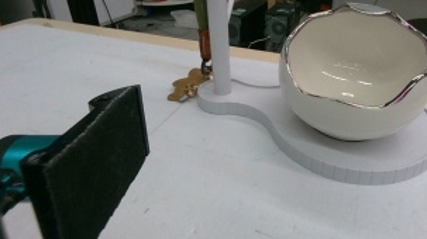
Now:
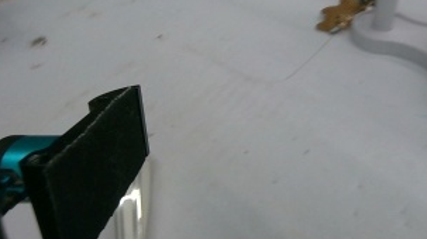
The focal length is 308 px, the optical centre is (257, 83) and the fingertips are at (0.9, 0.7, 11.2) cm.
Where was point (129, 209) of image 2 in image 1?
out of view
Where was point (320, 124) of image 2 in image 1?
[163, 182]
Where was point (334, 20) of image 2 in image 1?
[183, 90]
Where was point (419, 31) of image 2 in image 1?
[252, 92]
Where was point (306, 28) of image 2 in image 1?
[159, 100]
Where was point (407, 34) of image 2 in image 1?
[243, 95]
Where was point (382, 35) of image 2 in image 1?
[222, 98]
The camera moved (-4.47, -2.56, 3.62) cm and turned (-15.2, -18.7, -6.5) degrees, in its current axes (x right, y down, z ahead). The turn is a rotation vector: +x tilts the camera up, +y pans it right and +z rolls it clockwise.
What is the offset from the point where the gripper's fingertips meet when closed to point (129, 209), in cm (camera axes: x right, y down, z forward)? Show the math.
Match in image 1: out of view, so can't triangulate
Estimated depth ≈ 18.7 cm
Right of the camera = (x - centre x) * depth / focal length = (129 - 257) * 18.7 / 308 = -7.8 cm
Down from the camera = (y - centre y) * depth / focal length = (209 - 83) * 18.7 / 308 = 7.6 cm
Offset = (right, down, depth) - fingertips = (-7.8, 7.6, 18.7) - (0.9, 0.7, 11.2) = (-8.7, 6.9, 7.5) cm
Between the fingers? no
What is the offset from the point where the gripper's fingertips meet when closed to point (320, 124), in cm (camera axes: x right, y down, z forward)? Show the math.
Match in image 1: (163, 182)
Lens distortion: small
With the camera's turn undone = (163, 182) rotated by (15.2, 18.7, 6.5) degrees = (263, 89)
Parallax in x = 263 - 320 = -57 px
Pixels from centre = 263 - 257 = 6 px
Depth = (focal length * move right - pixels from centre * move ahead) / parallax = (308 * (-4.47) - 6 * 3.62) / (-57) = (-1376.76 - 21.72) / (-57) = -1398.48 / (-57) = 24.5 cm
Right of the camera = (x - centre x) * depth / focal length = (320 - 257) * 24.5 / 308 = 5.0 cm
Down from the camera = (y - centre y) * depth / focal length = (124 - 83) * 24.5 / 308 = 3.3 cm
Offset = (right, down, depth) - fingertips = (5.0, 3.3, 24.5) - (0.9, 0.7, 11.2) = (4.1, 2.6, 13.3) cm
Between the fingers? no
